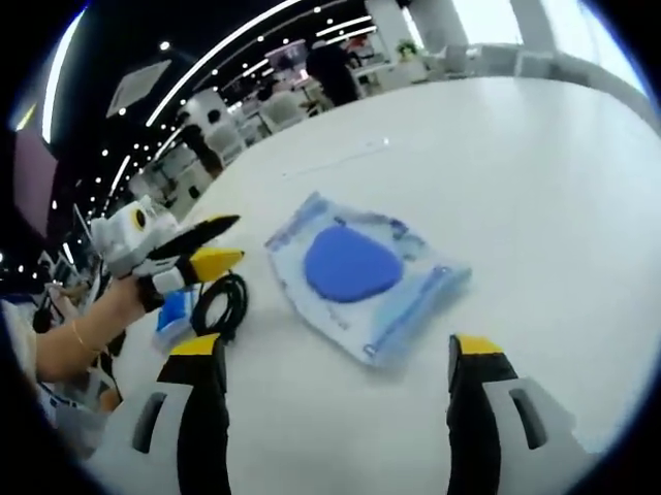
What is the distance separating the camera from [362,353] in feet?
0.45

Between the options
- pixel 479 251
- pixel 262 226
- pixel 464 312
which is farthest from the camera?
pixel 262 226

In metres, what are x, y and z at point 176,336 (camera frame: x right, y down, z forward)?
(-0.239, 0.141, 0.243)

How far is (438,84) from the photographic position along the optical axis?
0.63 metres

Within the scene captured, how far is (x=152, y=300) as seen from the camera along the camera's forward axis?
189 millimetres

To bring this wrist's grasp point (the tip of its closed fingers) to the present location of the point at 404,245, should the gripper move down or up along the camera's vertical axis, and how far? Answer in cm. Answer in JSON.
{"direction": "up", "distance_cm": 5.3}

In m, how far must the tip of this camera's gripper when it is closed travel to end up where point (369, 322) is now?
0.03

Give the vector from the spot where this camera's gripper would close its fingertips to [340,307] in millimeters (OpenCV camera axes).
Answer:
(-7, -1, 52)

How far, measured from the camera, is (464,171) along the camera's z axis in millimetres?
237

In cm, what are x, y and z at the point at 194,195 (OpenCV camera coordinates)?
(-318.5, -108.9, 415.7)

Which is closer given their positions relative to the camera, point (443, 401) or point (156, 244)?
point (443, 401)

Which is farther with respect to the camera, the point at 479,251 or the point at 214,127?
the point at 214,127

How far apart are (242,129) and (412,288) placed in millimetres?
3503

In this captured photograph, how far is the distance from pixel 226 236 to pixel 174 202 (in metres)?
5.23

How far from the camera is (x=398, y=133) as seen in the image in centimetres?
38.9

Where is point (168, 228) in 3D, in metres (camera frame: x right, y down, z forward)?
(-0.326, -0.029, 0.339)

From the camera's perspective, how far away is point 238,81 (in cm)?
244.0

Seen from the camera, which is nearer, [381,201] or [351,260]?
[351,260]

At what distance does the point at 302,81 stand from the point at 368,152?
3053 millimetres

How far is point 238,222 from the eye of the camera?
1.332 ft

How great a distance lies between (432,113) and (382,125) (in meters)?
0.12

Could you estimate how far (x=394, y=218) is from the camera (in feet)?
0.74

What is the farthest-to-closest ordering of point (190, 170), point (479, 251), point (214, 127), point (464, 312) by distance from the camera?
point (190, 170) → point (214, 127) → point (479, 251) → point (464, 312)

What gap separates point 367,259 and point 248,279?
16.2 cm

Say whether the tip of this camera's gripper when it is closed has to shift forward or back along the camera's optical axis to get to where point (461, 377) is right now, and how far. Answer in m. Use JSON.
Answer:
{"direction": "back", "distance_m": 0.067}

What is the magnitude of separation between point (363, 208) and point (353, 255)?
8.2cm

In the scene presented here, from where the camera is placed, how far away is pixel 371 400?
0.12m
